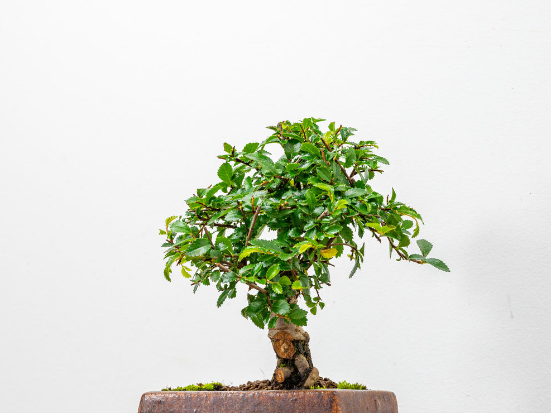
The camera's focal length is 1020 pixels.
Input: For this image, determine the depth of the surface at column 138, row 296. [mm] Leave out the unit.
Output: 777
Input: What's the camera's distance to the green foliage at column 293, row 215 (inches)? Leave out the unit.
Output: 23.3
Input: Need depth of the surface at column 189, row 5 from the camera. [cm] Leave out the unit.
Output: 79.5
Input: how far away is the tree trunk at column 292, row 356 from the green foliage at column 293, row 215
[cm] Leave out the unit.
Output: 8.4
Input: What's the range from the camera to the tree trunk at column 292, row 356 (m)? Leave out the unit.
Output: 0.603
